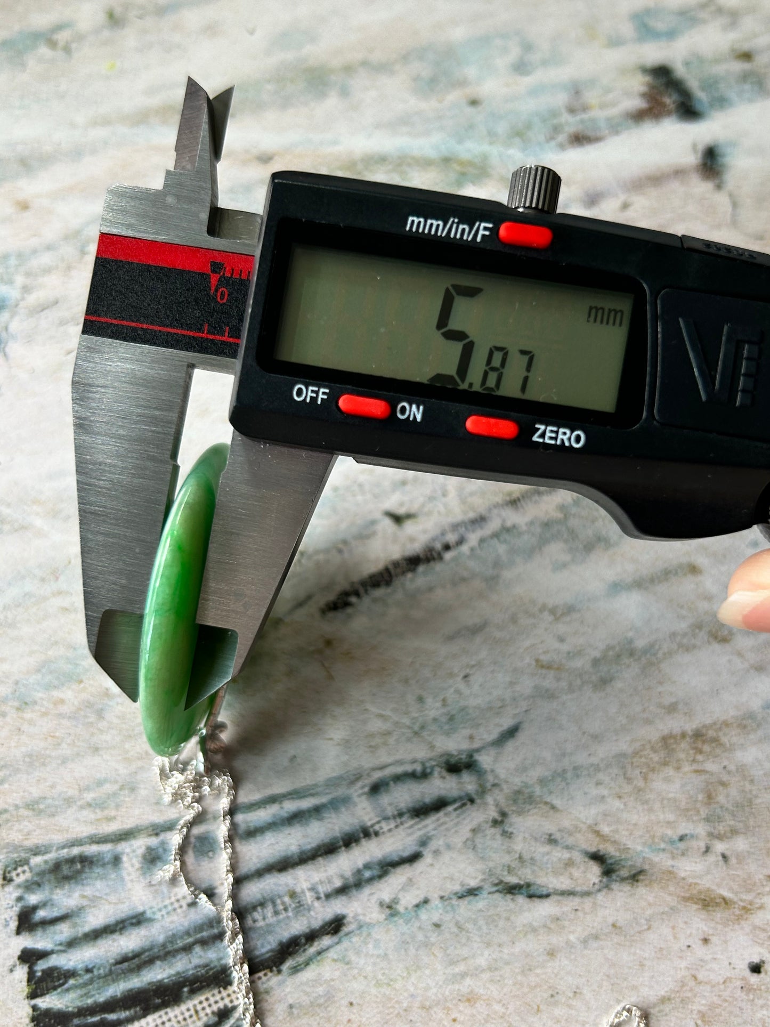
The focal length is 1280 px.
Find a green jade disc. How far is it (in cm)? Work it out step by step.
Position in the image: (179, 609)
Edge pixels: (160, 754), (212, 446)
Size in pixels = √((212 − 160)² + (754 − 446)²) = 312 px
Real size ≈ 3.7 cm
Depth = focal length × real size / size in pixels = 1280 × 3.7 / 312 = 15.2 cm
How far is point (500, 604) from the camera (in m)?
0.180
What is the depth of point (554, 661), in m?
0.179
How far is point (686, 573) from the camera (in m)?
0.181
